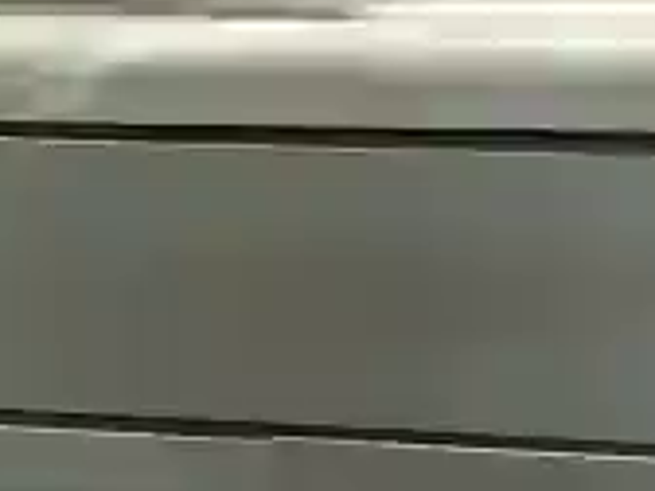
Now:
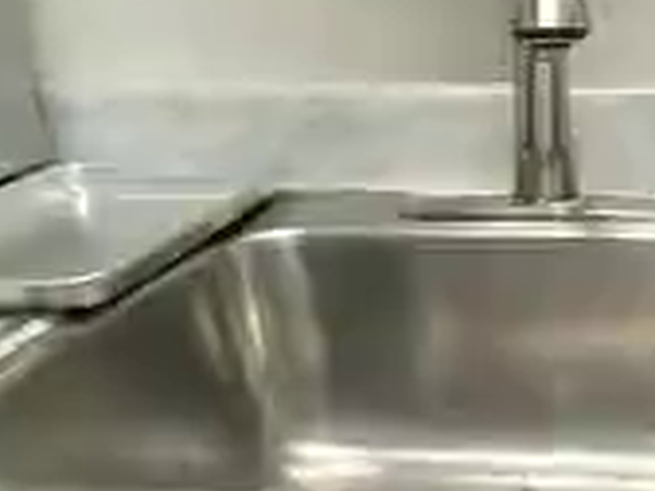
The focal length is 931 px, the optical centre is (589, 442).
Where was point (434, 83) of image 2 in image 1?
out of view
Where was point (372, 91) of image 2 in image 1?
out of view
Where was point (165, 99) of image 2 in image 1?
out of view
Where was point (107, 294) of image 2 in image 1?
out of view
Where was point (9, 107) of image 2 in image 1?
out of view
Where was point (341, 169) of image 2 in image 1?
out of view
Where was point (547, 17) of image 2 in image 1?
out of view
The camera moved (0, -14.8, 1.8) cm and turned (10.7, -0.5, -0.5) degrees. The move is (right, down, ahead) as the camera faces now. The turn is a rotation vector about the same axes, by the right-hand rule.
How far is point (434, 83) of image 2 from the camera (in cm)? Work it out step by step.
Same point in image 1: out of view, so can't triangulate
Depth ≈ 86.3 cm
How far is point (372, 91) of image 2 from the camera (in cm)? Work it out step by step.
Same point in image 1: out of view, so can't triangulate
Depth ≈ 86.2 cm
